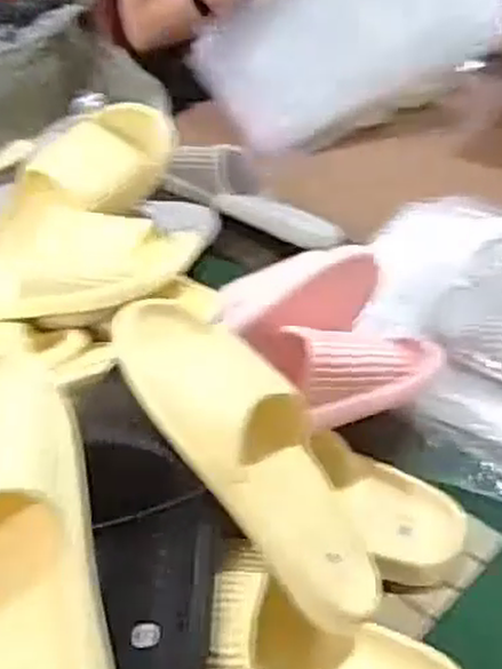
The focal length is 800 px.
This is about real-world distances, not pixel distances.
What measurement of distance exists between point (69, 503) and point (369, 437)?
27.5cm

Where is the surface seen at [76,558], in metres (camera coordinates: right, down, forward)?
(-0.101, 0.130, 0.473)

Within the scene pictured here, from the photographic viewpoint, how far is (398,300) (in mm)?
771

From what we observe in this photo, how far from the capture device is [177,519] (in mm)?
550

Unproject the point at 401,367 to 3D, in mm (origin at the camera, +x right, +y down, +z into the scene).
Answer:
(117, 26, 614)

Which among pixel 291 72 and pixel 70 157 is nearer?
pixel 70 157

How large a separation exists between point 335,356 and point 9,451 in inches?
9.52

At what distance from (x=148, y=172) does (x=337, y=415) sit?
356 millimetres

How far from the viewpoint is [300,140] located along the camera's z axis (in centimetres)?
115.7

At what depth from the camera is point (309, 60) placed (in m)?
1.118

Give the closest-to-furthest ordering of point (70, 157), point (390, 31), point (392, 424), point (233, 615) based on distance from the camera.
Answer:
point (233, 615) → point (392, 424) → point (70, 157) → point (390, 31)

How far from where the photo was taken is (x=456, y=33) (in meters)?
1.101

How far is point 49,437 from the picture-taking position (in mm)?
492

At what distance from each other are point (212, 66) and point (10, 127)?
0.509m

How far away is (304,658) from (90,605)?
0.144 meters

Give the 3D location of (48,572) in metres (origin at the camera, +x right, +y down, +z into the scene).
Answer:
(-0.117, 0.137, 0.473)

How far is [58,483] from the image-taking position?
483 mm

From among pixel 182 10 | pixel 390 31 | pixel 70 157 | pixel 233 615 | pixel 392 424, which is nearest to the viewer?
pixel 233 615

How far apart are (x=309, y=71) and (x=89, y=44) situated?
0.506 meters

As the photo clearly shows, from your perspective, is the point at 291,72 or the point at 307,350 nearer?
the point at 307,350

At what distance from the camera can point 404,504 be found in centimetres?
60.6

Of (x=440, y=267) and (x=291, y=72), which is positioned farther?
(x=291, y=72)

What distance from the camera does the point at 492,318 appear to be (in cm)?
71.1
